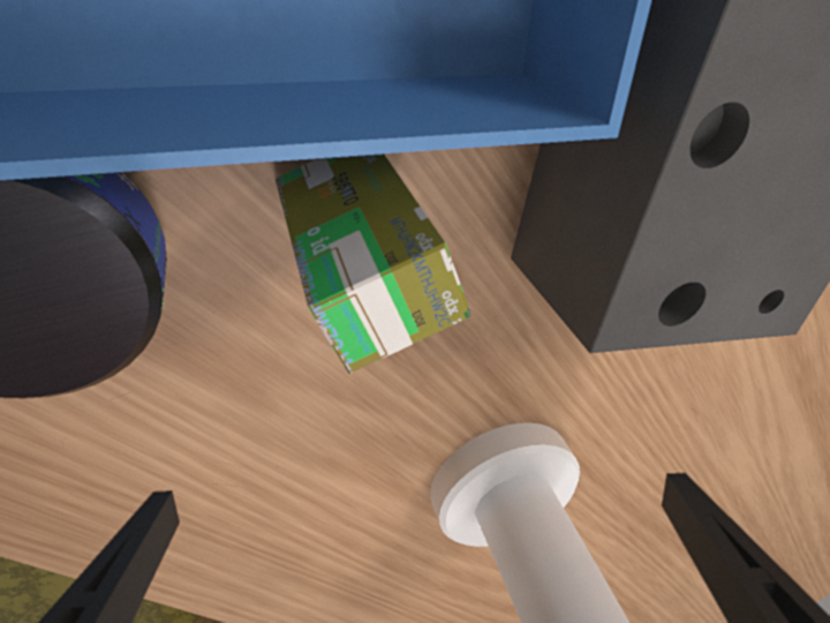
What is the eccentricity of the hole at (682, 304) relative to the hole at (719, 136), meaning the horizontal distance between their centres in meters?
0.062 m
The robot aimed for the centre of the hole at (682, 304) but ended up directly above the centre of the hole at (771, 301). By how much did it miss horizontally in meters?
0.043 m
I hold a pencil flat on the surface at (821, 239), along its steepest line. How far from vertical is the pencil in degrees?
90 deg
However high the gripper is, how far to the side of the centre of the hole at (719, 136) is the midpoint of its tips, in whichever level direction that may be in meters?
0.117 m
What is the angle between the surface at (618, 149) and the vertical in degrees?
0 deg
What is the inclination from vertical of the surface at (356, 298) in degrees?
90 deg
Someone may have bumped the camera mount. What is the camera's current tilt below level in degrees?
50 deg
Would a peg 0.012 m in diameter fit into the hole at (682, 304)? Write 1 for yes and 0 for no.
1
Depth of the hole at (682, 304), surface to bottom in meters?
0.012 m
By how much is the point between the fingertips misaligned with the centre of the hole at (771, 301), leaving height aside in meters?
0.168 m
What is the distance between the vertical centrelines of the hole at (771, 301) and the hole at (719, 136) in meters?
0.085 m
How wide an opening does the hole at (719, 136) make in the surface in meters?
0.020 m
